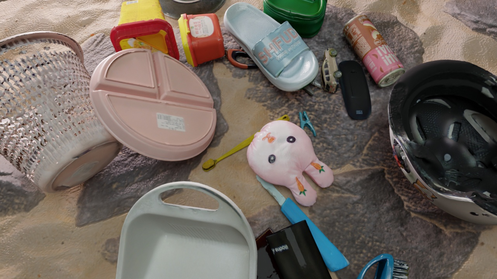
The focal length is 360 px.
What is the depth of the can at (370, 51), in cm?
71.0
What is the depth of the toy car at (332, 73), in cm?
70.4
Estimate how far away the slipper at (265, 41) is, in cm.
69.7
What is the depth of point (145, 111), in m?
0.602
